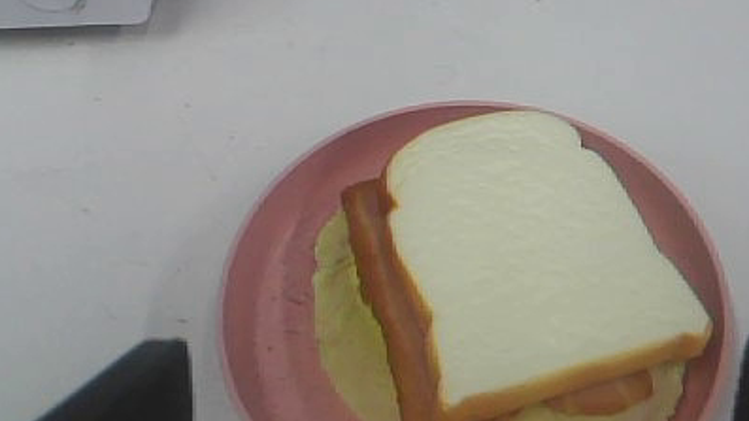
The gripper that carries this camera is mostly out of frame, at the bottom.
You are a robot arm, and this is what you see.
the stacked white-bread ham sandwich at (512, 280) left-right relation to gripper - right
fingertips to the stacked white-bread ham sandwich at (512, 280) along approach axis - 0.224 meters
